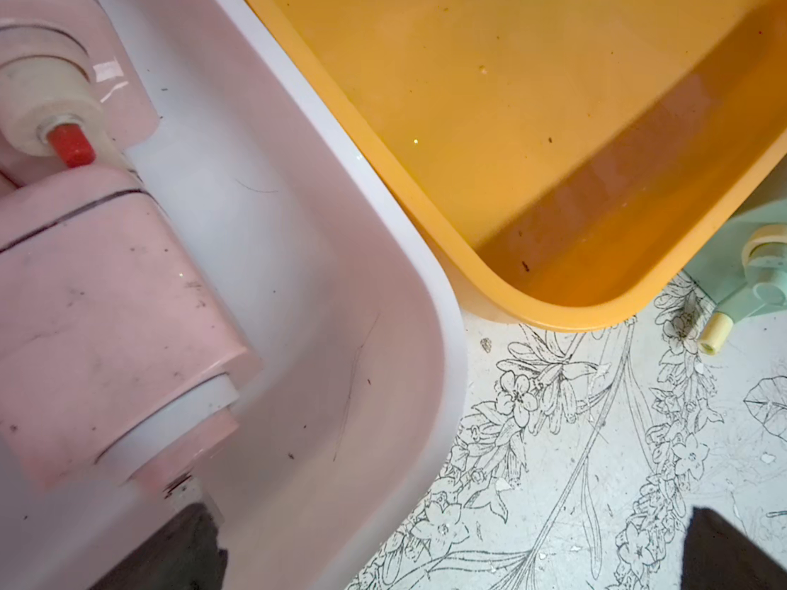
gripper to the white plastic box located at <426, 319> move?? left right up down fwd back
Left: 0.8 cm / up: 0.3 cm / forward: 6.8 cm.
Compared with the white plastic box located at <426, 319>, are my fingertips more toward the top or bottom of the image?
Bottom.
